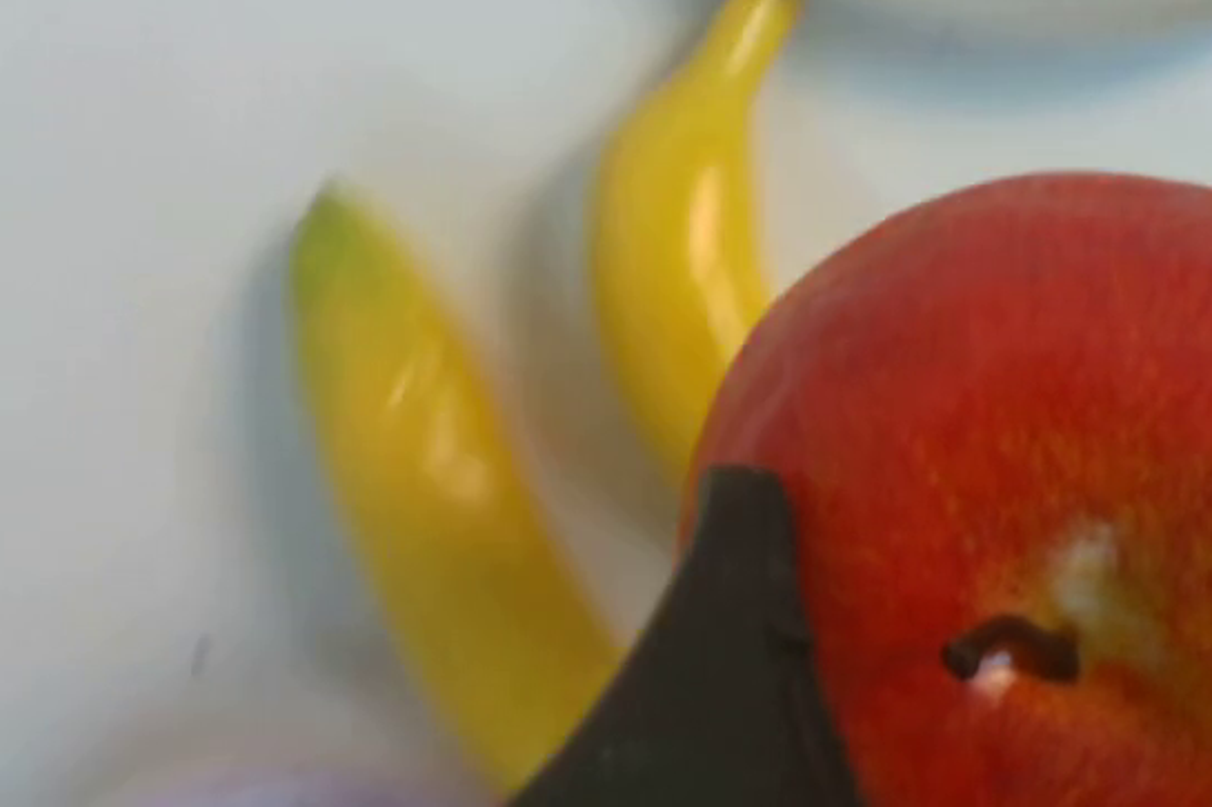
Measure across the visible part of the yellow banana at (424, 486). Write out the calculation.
Physical size ≈ 3.2 cm
Edges: (348, 525), (507, 445)
Size in the image = √((507 − 348)² + (525 − 445)²) = 178 px
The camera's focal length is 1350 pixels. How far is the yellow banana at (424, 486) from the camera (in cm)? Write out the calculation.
Distance from the camera = focal length × physical size / size in the image = 1350 × 3.2 / 178 = 24.3 cm
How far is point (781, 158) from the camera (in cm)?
26.6
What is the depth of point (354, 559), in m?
0.282
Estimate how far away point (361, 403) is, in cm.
24.5
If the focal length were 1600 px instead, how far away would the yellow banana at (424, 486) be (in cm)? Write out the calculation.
Distance from the camera = focal length × physical size / size in the image = 1600 × 3.2 / 178 = 28.8 cm
